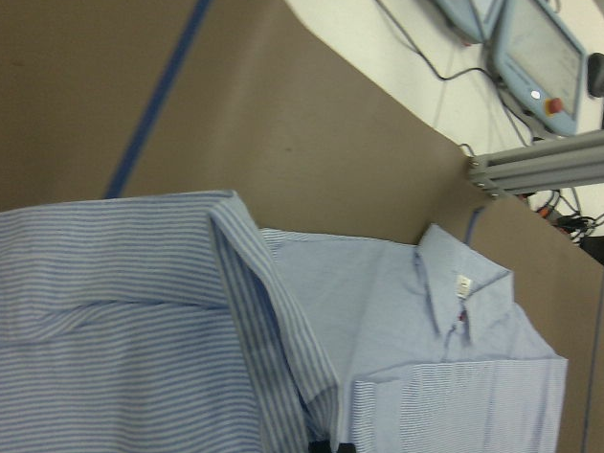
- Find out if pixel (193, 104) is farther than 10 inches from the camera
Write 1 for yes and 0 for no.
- 1
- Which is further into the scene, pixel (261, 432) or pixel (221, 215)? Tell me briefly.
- Pixel (221, 215), I'd say.
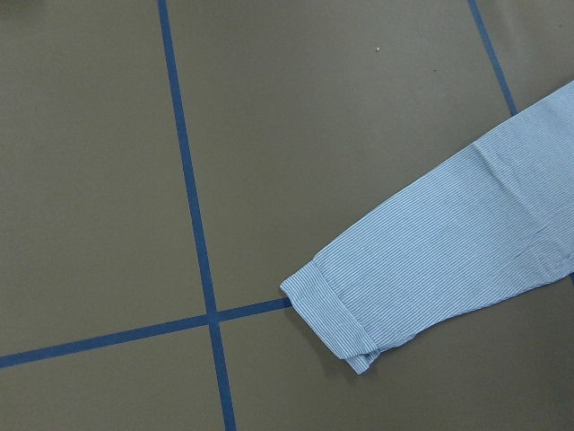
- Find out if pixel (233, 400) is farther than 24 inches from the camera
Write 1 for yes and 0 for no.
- 0
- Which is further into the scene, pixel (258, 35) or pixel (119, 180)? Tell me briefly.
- Pixel (258, 35), I'd say.
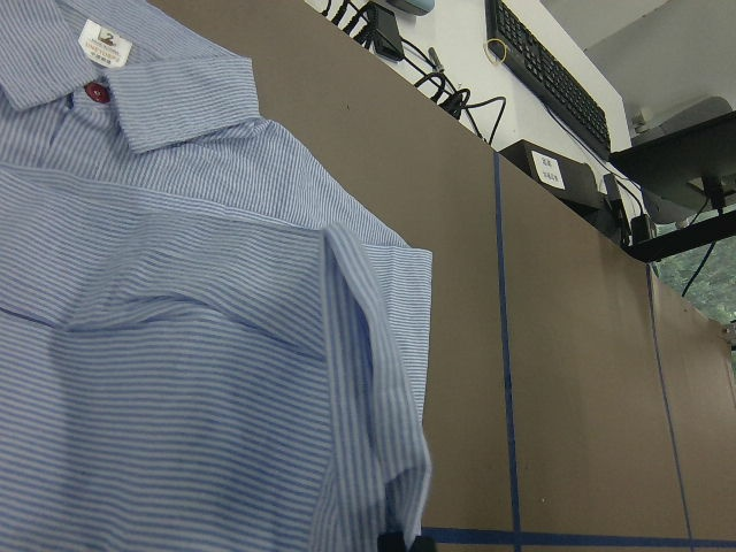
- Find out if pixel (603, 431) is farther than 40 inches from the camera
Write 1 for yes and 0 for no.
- 0
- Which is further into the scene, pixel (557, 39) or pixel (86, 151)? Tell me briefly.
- Pixel (557, 39), I'd say.
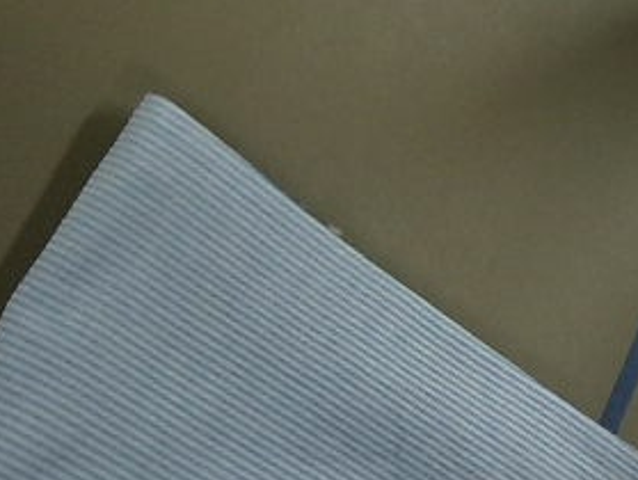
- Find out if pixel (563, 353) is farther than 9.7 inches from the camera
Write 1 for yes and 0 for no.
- 1
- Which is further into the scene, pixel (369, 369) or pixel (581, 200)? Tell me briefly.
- Pixel (581, 200), I'd say.
